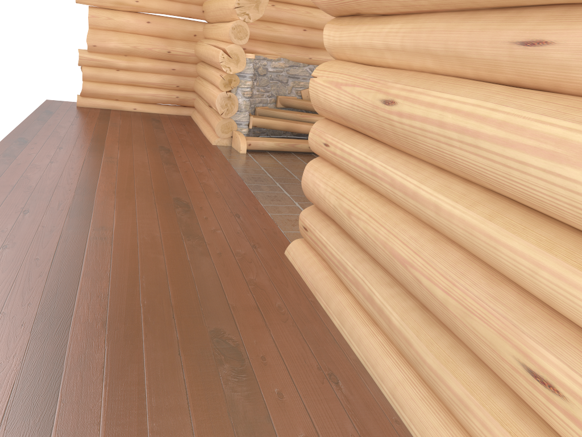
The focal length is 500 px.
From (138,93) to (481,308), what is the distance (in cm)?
991

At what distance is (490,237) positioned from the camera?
2.04 m

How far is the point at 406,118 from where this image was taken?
2608 mm

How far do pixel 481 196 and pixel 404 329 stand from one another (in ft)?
2.77

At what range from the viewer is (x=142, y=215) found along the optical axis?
480 cm

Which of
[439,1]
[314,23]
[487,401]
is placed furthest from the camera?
[314,23]

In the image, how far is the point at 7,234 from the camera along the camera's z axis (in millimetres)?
4020

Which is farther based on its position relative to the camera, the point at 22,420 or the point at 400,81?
the point at 400,81

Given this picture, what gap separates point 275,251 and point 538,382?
280 cm

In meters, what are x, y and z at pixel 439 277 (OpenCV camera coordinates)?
(0.69, 0.28, 2.33)

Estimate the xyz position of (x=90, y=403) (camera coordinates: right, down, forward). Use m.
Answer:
(-0.93, 0.86, 2.34)

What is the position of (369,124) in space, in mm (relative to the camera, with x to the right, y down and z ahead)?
(480, -573, 3072)

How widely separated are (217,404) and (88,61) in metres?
9.50

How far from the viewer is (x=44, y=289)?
3.27 metres

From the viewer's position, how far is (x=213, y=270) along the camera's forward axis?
12.6 ft

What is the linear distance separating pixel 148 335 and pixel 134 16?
900 centimetres

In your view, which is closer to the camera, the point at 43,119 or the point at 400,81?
the point at 400,81

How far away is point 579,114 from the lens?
5.62 feet

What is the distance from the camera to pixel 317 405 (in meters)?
2.53

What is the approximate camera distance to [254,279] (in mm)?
3788

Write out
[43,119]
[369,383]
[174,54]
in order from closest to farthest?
[369,383] → [43,119] → [174,54]

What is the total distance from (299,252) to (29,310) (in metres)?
2.00

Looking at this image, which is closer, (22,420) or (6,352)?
(22,420)
